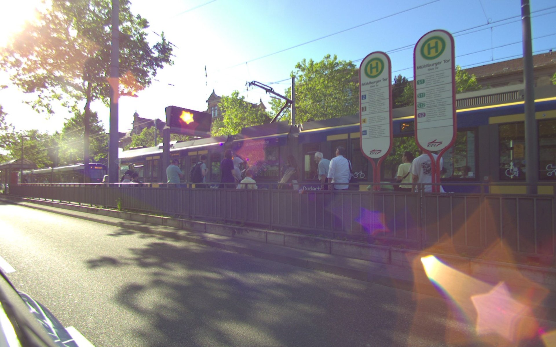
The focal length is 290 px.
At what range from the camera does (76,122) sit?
143ft

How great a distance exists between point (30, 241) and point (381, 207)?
27.8ft

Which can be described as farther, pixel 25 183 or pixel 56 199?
pixel 25 183

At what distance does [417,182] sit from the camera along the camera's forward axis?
479 centimetres

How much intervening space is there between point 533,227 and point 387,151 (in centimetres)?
199

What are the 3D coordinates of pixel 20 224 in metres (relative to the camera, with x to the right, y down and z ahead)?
(-9.27, 1.85, 10.57)

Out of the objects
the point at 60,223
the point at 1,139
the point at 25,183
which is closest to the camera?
the point at 60,223

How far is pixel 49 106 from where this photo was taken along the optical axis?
659 inches

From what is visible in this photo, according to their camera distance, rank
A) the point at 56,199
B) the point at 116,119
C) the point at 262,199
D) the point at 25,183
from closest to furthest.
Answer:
the point at 262,199 → the point at 116,119 → the point at 56,199 → the point at 25,183

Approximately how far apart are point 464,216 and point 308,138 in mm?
6315

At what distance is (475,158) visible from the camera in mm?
6756

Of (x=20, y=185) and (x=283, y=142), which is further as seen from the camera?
(x=20, y=185)

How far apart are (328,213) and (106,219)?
8803 millimetres

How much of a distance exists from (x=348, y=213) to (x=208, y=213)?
3.68 m

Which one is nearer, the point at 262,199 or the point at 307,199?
the point at 307,199

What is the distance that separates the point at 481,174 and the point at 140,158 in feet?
54.2

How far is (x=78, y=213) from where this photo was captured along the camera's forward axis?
40.6ft

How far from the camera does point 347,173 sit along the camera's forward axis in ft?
20.7

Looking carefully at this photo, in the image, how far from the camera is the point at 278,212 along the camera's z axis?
5.78 meters

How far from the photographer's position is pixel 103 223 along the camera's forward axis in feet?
31.8

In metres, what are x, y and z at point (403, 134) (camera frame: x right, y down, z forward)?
(2.07, -0.59, 4.60)

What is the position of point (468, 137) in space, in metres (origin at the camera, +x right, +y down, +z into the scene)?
(2.69, -0.47, 3.98)

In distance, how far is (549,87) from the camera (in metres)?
6.18
